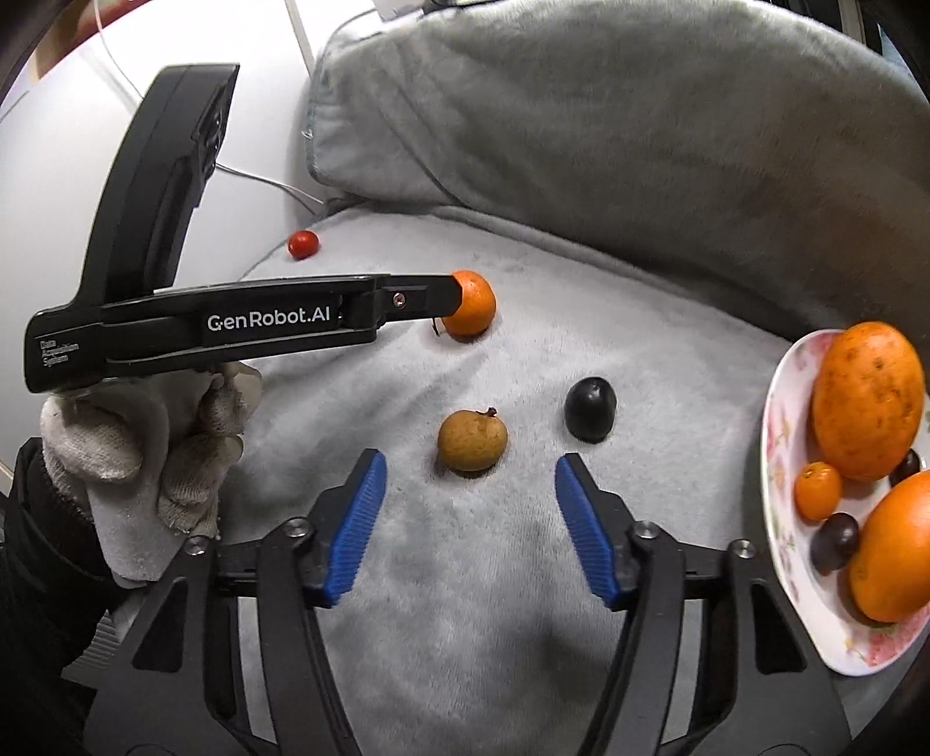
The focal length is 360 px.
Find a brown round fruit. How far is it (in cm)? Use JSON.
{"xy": [472, 439], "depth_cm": 14.2}
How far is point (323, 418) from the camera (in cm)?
19.0
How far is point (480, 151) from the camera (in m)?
0.24
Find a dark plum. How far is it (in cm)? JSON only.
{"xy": [590, 416], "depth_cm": 14.3}
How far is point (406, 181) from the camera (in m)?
0.31
